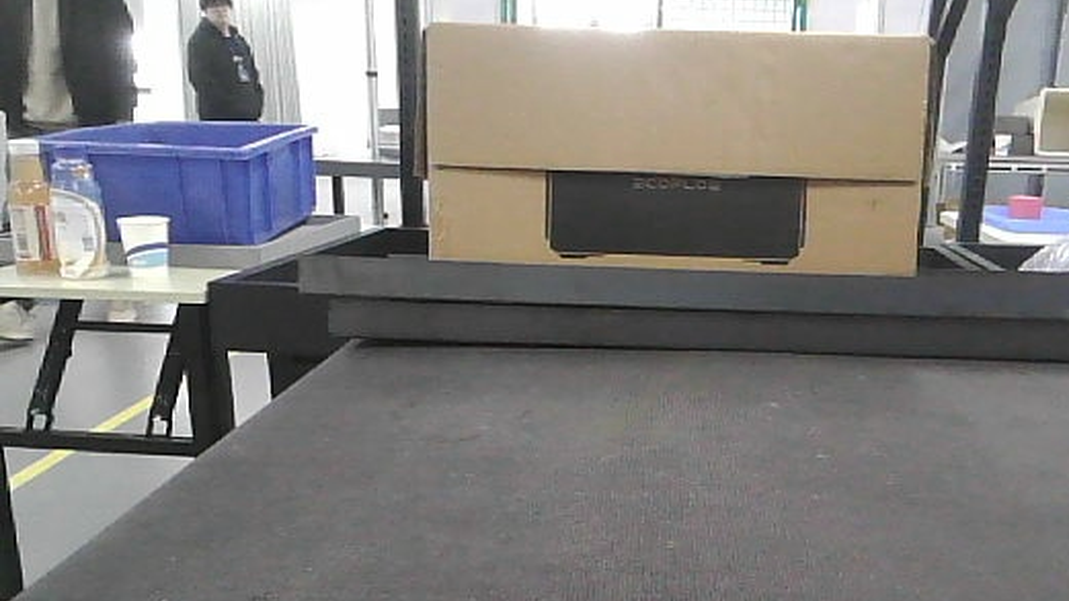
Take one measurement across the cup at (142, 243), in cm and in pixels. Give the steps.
True span ≈ 7.9 cm
Opposite edges: (142, 216), (142, 273)
Span in pixels = 273 − 216 = 57 px
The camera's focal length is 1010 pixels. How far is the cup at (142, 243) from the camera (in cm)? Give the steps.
Distance = focal length × true span ÷ span in pixels = 1010 × 7.9 ÷ 57 = 140.0 cm
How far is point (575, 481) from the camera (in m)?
0.635
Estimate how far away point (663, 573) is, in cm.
52.0
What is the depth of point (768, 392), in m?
0.830
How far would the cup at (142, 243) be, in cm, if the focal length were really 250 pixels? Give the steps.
Distance = focal length × true span ÷ span in pixels = 250 × 7.9 ÷ 57 = 34.6 cm
